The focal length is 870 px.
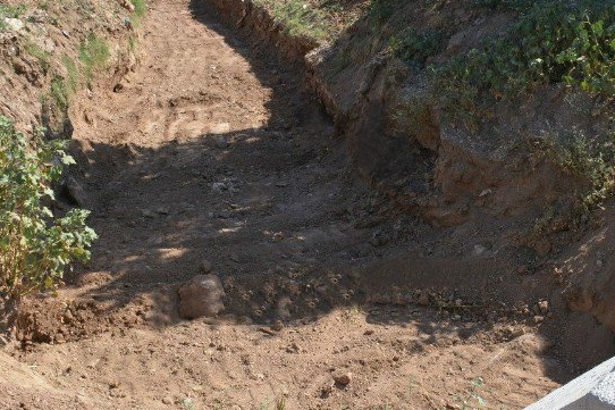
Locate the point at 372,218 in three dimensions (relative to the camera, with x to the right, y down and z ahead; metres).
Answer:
(0.62, 0.13, 8.27)

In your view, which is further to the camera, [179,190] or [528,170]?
[179,190]

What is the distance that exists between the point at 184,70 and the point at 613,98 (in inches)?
339

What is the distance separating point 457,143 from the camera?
7801 mm

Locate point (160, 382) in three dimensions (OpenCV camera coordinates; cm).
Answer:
(-99, 120, 605)

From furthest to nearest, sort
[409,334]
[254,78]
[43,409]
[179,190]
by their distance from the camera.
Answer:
1. [254,78]
2. [179,190]
3. [409,334]
4. [43,409]

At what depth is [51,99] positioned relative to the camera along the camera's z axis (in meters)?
10.3

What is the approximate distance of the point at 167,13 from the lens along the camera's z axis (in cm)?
1885

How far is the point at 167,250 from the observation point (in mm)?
7981

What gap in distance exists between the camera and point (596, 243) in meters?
6.40

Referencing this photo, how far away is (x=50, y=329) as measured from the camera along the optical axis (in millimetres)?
6602

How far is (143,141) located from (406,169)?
4024 millimetres

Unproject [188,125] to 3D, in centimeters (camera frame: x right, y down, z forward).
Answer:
(-159, -107, 1169)

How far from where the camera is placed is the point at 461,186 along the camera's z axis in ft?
25.3

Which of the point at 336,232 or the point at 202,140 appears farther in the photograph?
the point at 202,140

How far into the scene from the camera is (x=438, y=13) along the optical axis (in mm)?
9792

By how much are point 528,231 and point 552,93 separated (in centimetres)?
131

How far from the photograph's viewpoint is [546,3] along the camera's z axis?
8229 mm

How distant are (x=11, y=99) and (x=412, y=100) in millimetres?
4342

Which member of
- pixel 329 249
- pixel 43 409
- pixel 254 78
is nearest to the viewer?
pixel 43 409

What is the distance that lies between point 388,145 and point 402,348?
314 centimetres

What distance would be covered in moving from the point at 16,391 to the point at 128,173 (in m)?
5.05

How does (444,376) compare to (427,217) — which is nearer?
(444,376)
